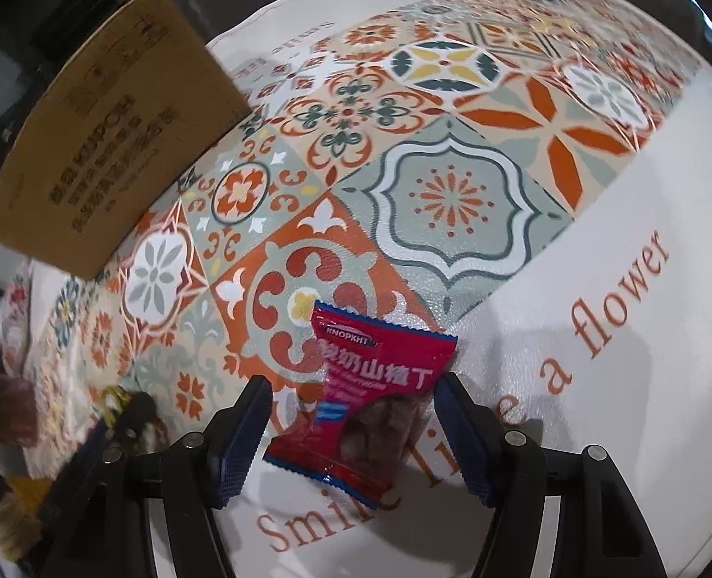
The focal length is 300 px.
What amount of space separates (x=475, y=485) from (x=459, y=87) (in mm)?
220

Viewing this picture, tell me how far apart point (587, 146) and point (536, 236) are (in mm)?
83

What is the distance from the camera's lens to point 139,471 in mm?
59

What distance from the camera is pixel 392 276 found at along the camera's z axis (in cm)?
14.0

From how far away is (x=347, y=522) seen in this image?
4.34 inches

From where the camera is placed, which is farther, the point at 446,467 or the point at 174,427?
the point at 174,427

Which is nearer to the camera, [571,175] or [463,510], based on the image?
[463,510]

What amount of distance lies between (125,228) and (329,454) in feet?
0.832

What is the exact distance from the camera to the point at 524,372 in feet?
0.365

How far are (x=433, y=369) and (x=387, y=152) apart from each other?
0.122 m

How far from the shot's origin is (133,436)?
0.122 m

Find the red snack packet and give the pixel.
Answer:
[371,394]

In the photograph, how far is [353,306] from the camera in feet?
0.462

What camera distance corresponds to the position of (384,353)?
0.110 metres

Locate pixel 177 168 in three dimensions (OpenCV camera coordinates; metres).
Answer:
(-0.149, -0.103, 0.208)

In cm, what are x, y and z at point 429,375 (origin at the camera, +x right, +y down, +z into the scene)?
(2.8, 3.3, 11.1)

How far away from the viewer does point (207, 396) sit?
14.9cm
